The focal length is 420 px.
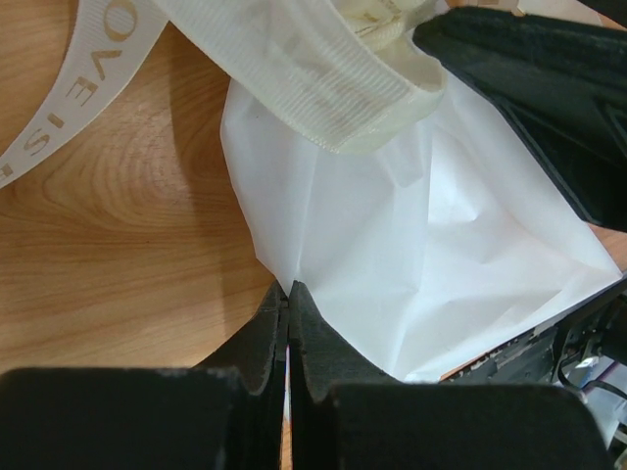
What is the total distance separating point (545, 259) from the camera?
26.5cm

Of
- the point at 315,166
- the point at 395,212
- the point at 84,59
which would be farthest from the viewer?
the point at 395,212

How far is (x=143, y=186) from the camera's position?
12.4 centimetres

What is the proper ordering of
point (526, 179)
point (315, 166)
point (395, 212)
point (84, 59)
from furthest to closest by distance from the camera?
point (526, 179) > point (395, 212) > point (315, 166) > point (84, 59)

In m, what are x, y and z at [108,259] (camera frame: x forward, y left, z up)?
(0.124, 0.062, -0.008)

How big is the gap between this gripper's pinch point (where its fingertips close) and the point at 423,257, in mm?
77

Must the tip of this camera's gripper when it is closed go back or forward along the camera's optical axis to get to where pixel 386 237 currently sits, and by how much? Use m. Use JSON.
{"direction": "forward", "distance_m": 0.025}

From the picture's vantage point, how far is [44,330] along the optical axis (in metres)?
0.120

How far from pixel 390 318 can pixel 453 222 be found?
5.7 cm

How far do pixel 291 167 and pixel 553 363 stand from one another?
0.387 metres

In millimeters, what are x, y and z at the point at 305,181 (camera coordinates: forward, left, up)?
(139, 3, 18)

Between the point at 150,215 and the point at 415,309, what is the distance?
136 mm

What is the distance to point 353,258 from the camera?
0.165 m

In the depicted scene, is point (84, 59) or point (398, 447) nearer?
point (398, 447)

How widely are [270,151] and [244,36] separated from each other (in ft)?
0.145

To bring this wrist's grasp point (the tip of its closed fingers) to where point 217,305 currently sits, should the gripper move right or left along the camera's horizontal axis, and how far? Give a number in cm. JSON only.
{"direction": "left", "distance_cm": 2.6}

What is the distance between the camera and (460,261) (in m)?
0.223

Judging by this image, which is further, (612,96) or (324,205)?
(324,205)

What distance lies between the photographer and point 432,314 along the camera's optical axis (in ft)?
0.739

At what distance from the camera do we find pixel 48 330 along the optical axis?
0.395 ft

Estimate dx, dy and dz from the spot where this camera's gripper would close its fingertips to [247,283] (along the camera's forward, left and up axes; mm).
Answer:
(11, 16, 1)

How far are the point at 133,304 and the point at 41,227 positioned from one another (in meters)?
0.038

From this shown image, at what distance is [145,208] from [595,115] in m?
0.117

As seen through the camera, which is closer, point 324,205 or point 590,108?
point 590,108

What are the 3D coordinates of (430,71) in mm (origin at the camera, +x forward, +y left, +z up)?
(100, -27, 38)

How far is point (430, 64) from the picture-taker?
3.92 inches

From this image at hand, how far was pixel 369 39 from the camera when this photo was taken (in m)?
0.097
